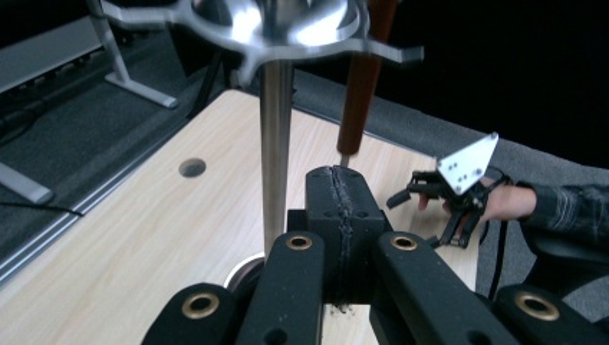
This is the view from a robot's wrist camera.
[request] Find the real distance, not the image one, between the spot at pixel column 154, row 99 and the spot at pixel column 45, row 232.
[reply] 84.2 centimetres
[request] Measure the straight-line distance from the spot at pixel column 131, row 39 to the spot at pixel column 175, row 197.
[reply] 214.4 centimetres
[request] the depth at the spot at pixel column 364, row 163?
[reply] 62.6 centimetres
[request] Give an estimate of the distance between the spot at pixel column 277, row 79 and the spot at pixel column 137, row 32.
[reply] 255.6 centimetres
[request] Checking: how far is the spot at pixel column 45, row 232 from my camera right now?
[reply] 119.1 centimetres
